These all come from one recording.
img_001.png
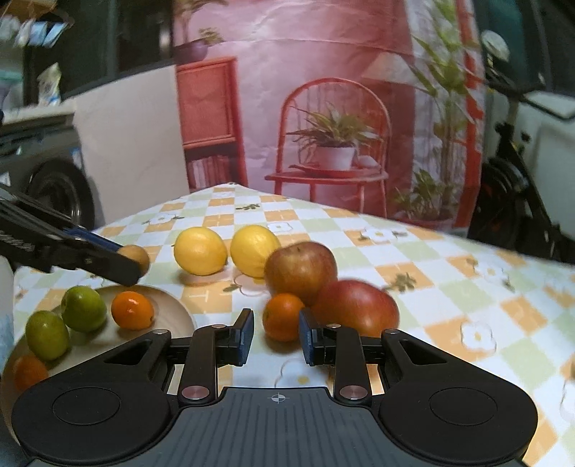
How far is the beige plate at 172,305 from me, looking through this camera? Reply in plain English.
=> Its depth is about 8.7 in.
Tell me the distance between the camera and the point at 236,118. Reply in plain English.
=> Its depth is about 31.6 in.
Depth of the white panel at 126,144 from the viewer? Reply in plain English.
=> Close to 42.2 in.
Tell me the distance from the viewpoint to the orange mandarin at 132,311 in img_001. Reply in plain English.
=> 8.0 in, roughly.
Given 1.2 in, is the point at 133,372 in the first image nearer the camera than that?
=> nope
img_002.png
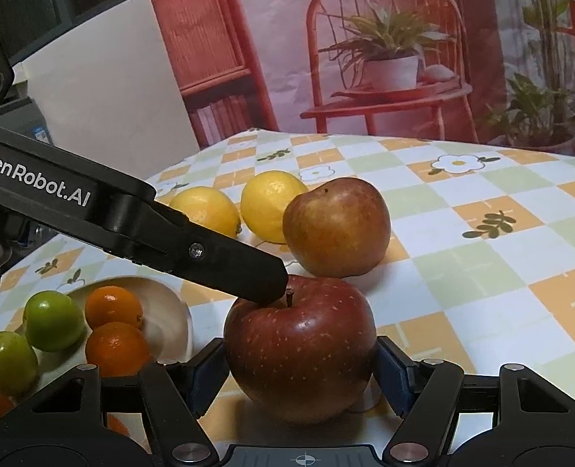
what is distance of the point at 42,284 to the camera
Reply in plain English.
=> Maybe 14.0 in.
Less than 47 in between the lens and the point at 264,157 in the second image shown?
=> yep
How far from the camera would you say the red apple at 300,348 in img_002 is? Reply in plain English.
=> It's 4.4 in away.
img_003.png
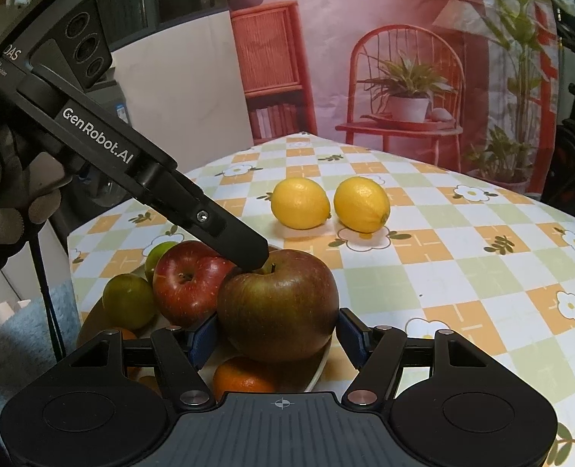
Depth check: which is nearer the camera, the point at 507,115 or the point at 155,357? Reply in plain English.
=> The point at 155,357 is closer.
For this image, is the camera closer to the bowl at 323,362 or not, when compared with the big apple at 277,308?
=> nope
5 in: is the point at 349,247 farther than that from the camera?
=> yep
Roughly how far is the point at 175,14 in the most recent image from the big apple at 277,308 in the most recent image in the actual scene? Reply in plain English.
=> Just about 59.1 in.
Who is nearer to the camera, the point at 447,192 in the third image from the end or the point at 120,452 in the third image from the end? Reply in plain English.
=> Looks like the point at 120,452 in the third image from the end.
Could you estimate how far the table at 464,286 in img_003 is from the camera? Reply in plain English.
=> 8.2 in.
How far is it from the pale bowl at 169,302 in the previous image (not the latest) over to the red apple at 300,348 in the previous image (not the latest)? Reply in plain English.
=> Straight line: 5.3 in.
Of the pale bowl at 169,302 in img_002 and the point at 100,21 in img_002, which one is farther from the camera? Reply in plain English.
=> The point at 100,21 in img_002 sits farther back.
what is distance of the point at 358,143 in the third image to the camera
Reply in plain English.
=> The depth is 35.4 in.
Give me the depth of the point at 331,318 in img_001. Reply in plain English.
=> Estimated at 6.7 in.
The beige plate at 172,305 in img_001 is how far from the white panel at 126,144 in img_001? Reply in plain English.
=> Straight line: 47.1 in.
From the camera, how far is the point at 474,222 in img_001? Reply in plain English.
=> It's about 41.6 in away.
